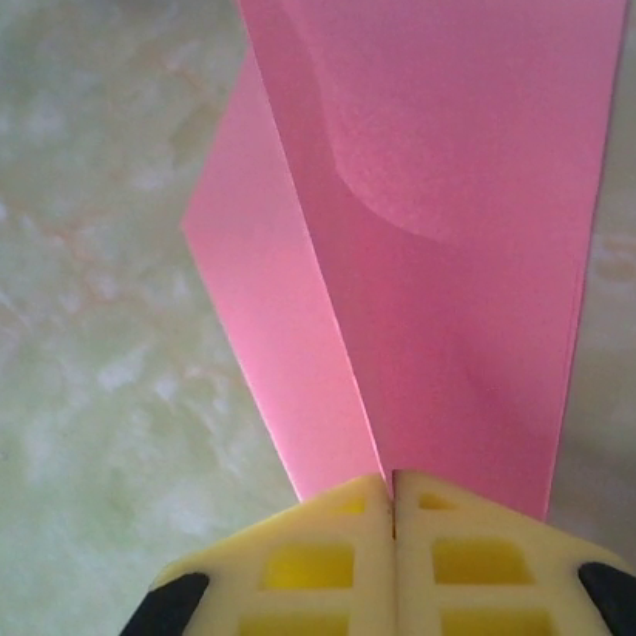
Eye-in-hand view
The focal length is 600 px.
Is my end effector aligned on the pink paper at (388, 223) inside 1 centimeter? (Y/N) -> N
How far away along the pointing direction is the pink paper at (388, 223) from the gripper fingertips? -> Roughly 0.052 meters.
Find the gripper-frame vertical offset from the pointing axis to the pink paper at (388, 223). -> Up: 0.026 meters.
